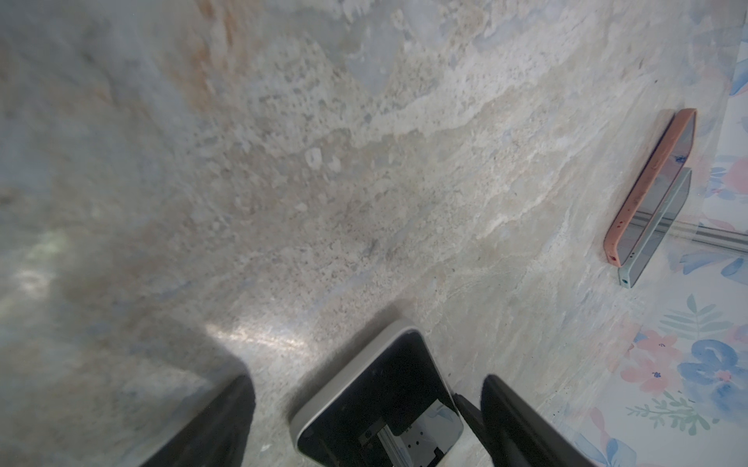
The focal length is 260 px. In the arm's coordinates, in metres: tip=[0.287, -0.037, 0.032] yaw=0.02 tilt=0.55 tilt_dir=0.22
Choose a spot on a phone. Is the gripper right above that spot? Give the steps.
Phone: at (658, 176)
Going straight down, the gripper lands at: (335, 346)
Gap right in the image ≈ 0.363 m
Gap up in the image ≈ 0.044 m
Image right, in the arm's axes = (cos(yaw), sin(yaw)) = (cos(0.02), sin(0.02)) = (1.000, 0.020)
Image up, in the arm's axes = (-sin(yaw), cos(yaw)) = (-0.020, 1.000)
Move = gap right · image right + gap up · image up = 0.363 · (1.000, 0.020) + 0.044 · (-0.020, 1.000) = (0.362, 0.051) m
Target = tip + move = (0.287, -0.037) + (0.362, 0.051) = (0.649, 0.014) m
Distance to move = √(0.362² + 0.051²) = 0.366 m
Lined up (within 0.02 m)? 0.366 ≥ 0.02, so no
